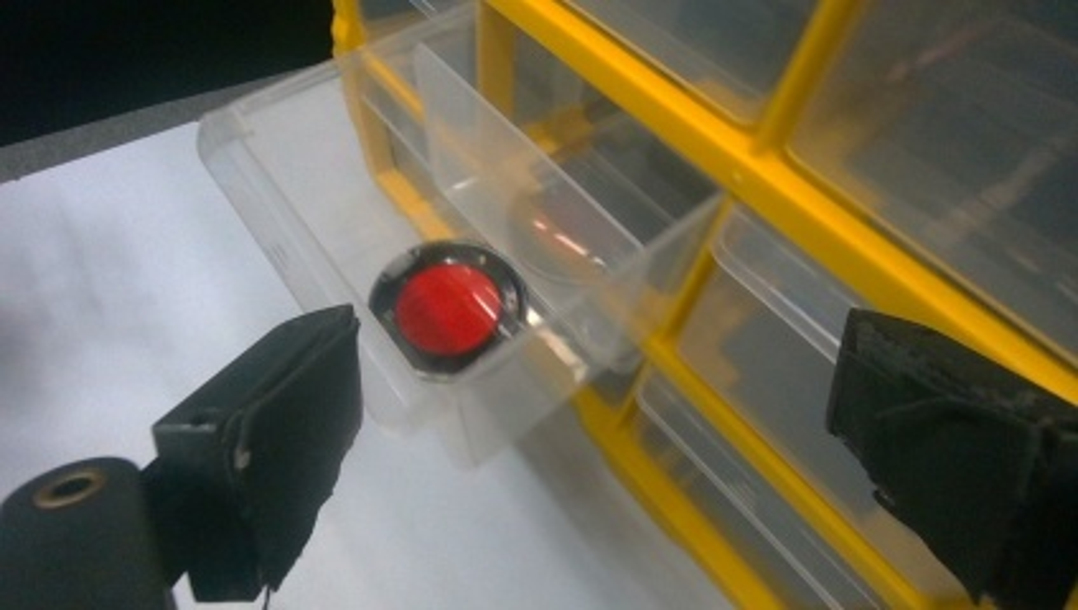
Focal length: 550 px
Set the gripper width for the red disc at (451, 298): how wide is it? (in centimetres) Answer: ~4.1 cm
